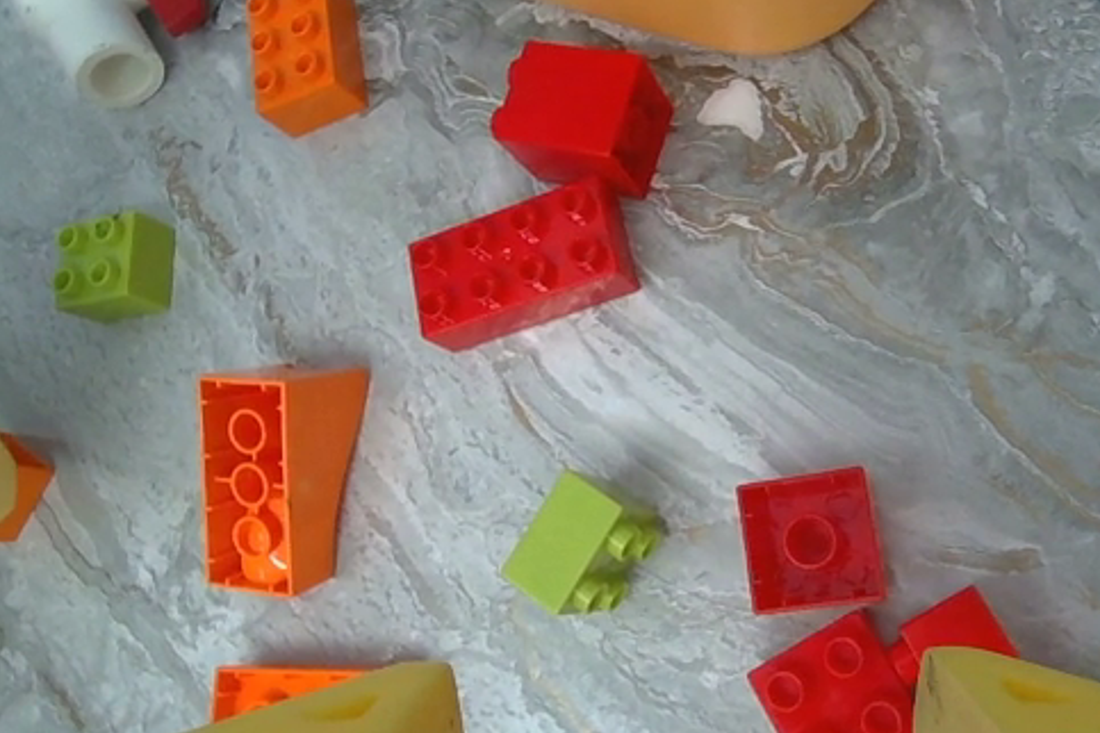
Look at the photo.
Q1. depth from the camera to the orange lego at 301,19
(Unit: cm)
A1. 30.1

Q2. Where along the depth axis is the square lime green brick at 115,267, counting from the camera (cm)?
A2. 29.8

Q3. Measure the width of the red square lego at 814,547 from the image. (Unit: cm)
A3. 3.1

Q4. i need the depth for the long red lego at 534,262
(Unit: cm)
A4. 25.5

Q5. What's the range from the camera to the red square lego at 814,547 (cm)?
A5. 21.4

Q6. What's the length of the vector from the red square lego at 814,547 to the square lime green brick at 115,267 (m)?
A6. 0.251

